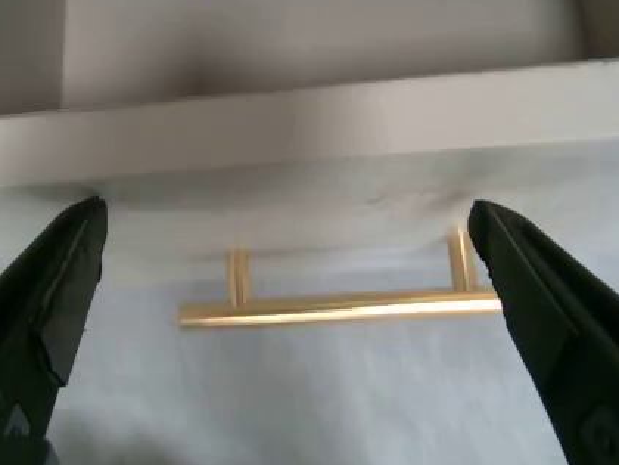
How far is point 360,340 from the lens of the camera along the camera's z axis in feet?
0.912

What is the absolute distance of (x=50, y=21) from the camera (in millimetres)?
264

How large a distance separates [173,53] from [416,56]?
5.84 inches

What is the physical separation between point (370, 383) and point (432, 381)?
0.110 ft

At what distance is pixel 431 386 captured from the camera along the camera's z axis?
275mm

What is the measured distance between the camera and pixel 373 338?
278 mm

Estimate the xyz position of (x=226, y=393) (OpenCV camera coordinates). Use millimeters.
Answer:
(-48, 92, 273)

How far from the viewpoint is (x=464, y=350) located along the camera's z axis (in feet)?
0.910

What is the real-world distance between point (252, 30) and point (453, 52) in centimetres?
12.1

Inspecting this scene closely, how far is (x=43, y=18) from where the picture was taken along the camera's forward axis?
25.5 centimetres

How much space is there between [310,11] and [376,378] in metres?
0.222

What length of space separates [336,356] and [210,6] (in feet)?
0.746

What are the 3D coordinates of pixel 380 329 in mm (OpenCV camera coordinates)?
(39, 55, 279)

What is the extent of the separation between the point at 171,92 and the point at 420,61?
151 millimetres

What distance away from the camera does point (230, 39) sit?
0.965 feet

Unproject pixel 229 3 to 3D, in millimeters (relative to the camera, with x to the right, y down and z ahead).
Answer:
(-51, -144, 296)

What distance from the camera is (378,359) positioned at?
0.276 metres

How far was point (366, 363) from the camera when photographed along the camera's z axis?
0.276m
